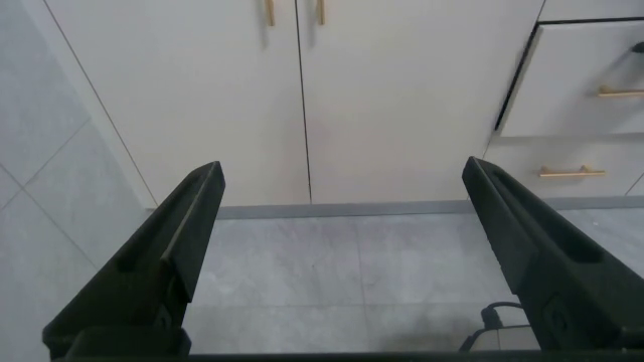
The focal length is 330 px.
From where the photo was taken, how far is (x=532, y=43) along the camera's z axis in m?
0.561

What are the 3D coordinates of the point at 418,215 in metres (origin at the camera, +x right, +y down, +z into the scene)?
(0.288, 0.089, 0.950)

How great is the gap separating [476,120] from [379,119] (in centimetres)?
20.3

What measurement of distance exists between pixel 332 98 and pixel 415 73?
6.19 inches

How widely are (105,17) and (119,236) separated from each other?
0.445 m

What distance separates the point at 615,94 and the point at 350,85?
51.8 centimetres

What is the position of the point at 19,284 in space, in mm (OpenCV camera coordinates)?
(-439, 145, 473)

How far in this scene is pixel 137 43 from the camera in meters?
0.543

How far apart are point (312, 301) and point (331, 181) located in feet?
0.935

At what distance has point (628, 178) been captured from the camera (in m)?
0.806

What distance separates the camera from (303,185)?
0.796 m

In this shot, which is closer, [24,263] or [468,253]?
[24,263]

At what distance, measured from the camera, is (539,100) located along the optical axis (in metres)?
0.638

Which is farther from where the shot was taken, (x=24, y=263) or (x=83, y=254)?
(x=83, y=254)

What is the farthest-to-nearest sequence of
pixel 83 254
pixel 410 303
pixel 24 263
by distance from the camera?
pixel 410 303, pixel 83 254, pixel 24 263

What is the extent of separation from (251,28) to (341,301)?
59.7cm

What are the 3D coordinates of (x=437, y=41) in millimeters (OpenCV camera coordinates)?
(202, -245, 552)

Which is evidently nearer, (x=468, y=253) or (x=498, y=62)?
(x=498, y=62)

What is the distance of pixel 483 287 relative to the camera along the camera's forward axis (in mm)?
775

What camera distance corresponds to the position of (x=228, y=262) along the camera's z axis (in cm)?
84.5

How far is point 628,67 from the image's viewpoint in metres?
0.597

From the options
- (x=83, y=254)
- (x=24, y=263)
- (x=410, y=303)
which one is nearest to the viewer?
(x=24, y=263)

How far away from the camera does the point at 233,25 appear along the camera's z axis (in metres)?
0.527
